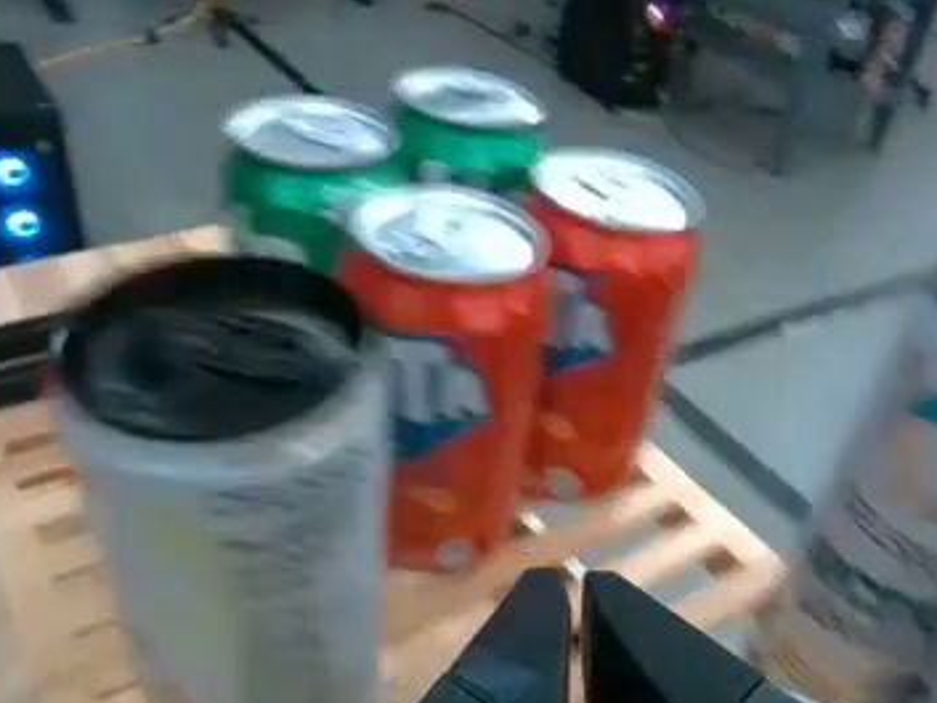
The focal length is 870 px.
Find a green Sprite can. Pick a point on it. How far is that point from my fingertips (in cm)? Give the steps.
Where the fingertips would meet: pixel (593, 614), depth ≈ 10.9 cm
Green Sprite can: pixel (311, 144), depth ≈ 28.1 cm
Forward = object depth − fingertip depth = 28.1 − 10.9 = 17.2 cm
Right of the fingertips ≈ -7.5 cm
Down from the fingertips ≈ -12.4 cm
Total distance = √(forward² + right² + down²) = √(17.2² + (-7.5)² + (-12.4)²) = 22.5 cm
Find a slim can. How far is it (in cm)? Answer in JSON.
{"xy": [617, 210], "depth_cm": 27.2}
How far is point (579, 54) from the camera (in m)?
3.455
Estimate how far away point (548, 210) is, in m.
0.273
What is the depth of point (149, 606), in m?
0.154
